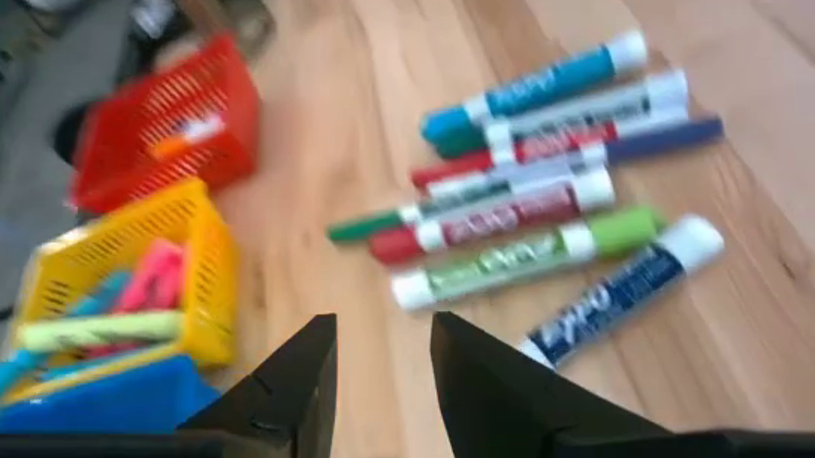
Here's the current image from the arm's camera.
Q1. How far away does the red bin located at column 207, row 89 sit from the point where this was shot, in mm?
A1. 402

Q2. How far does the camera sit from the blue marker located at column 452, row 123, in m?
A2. 0.278

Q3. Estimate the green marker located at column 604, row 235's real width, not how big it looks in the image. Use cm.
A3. 1.7

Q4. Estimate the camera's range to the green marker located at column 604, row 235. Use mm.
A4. 208

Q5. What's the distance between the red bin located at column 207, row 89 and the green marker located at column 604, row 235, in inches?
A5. 12.8

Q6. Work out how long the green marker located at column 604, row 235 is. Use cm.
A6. 12.1

